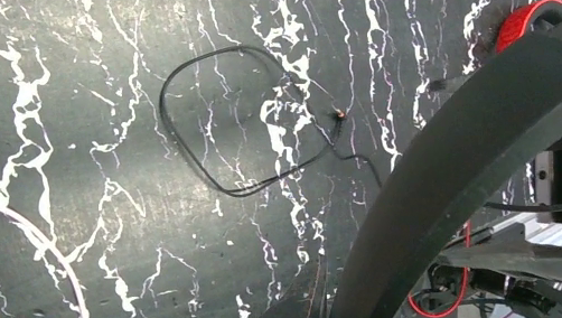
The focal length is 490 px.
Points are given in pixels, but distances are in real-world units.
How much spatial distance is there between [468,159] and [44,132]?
35.5 cm

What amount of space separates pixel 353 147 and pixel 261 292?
174 millimetres

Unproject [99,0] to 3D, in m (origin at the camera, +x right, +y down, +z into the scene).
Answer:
(-0.128, -0.112, 0.372)

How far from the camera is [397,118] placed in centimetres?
53.1

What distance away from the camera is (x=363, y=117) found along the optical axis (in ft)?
1.66

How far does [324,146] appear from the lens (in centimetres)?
48.4

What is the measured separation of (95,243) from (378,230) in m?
0.35

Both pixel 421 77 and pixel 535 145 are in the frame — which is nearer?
pixel 535 145

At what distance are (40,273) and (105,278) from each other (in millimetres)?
45

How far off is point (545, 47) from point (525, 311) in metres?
0.58

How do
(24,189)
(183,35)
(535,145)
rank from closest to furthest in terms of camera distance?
1. (535,145)
2. (24,189)
3. (183,35)

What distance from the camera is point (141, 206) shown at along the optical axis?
0.40m

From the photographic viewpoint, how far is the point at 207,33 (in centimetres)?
41.4

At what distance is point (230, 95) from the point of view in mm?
430

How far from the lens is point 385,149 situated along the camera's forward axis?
52.7 centimetres

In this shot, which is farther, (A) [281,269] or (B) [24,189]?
(A) [281,269]

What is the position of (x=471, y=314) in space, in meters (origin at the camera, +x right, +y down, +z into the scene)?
(0.269, 0.218, 0.639)

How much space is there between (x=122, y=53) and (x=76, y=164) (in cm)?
8.9

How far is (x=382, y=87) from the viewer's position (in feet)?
1.69

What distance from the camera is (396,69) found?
1.712ft

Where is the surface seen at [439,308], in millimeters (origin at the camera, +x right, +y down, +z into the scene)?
(206, 193, 594)

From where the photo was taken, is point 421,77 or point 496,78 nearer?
point 496,78

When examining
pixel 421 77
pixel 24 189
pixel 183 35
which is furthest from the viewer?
pixel 421 77
